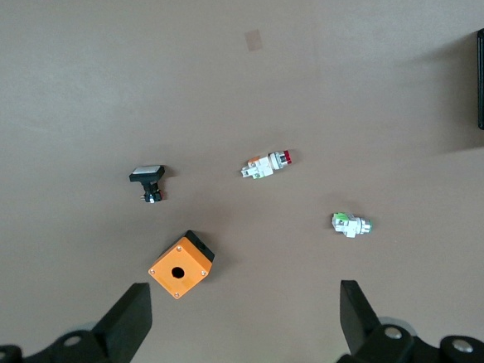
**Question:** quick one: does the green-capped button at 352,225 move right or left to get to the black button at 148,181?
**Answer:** left

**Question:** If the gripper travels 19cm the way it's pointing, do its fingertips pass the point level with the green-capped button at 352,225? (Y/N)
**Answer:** N

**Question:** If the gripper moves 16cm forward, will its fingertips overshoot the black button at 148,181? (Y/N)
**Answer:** N

